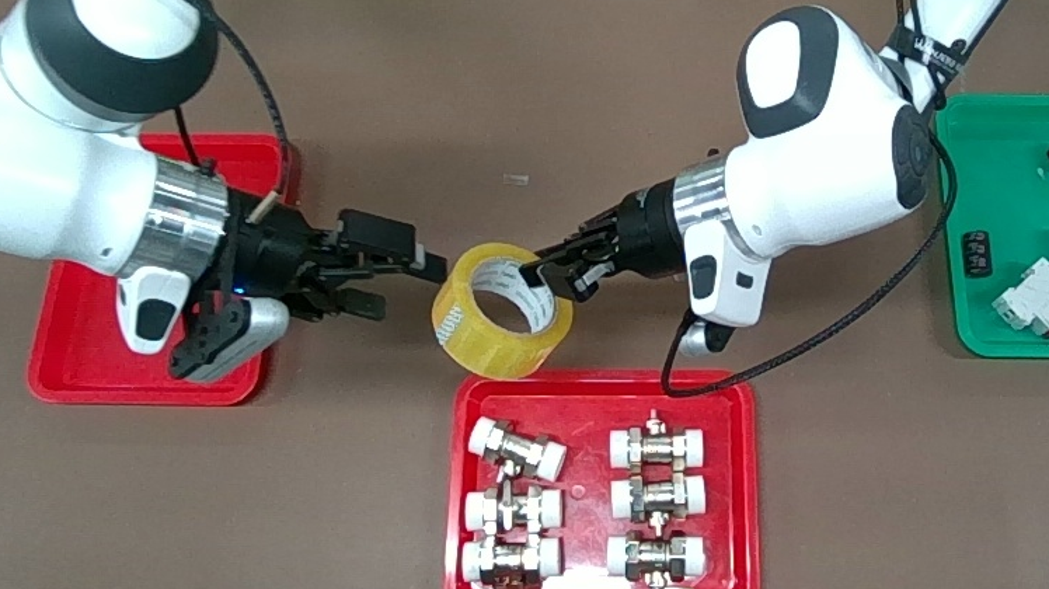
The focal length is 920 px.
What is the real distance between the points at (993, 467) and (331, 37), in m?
0.982
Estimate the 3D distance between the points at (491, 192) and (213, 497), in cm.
46.9
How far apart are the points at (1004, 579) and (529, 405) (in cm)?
55.5
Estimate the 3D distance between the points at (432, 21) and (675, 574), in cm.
76.2
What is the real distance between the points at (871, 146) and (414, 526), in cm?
68.8
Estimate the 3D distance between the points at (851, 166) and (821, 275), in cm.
52.2
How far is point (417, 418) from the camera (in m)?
1.052
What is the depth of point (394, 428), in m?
1.048
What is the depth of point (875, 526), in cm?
101.2
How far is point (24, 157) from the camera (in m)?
0.544
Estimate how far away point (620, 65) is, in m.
1.202
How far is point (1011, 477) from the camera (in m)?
1.026
